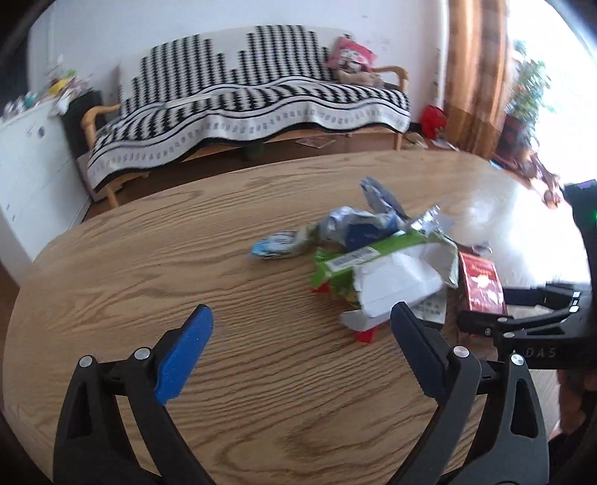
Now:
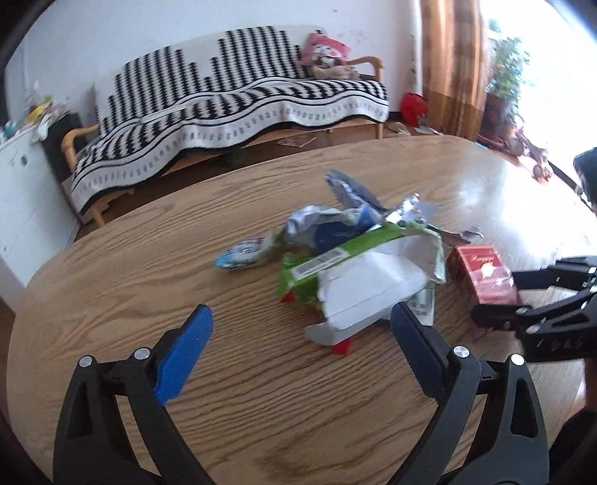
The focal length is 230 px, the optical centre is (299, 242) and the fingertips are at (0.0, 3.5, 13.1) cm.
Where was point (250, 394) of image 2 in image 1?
[279, 375]
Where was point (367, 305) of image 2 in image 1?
[393, 298]
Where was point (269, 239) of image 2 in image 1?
[303, 233]
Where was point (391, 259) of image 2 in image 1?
[414, 262]
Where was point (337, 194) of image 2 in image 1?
[369, 199]
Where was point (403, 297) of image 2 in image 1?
[421, 296]
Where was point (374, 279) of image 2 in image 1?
[400, 277]
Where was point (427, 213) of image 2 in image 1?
[444, 225]
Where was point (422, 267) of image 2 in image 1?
[439, 272]
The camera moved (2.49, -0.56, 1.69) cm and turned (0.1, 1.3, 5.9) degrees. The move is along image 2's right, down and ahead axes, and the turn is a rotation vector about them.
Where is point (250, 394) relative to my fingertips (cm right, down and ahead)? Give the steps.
Match in image 1: (279, 375)
Lens distortion: too large to triangulate
Depth by eye ≈ 13.0 cm
Right of the camera ≈ -3.3 cm
Down from the camera ≈ 10.4 cm
From the fingertips = (right, down, depth) - fingertips = (-3.3, 10.4, 13.0) - (0.0, 3.5, 13.1) = (-3.3, 6.9, -0.1) cm
Between the fingers? no
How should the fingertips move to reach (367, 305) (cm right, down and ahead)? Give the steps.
Match in image 1: (393, 298)
Lens distortion: too large to triangulate
Depth by eye ≈ 13.1 cm
Right of the camera ≈ 4.1 cm
Down from the camera ≈ 3.8 cm
From the fingertips = (right, down, depth) - fingertips = (4.1, 3.8, 13.1) - (0.0, 3.5, 13.1) = (4.1, 0.3, 0.0) cm
Between the fingers? maybe
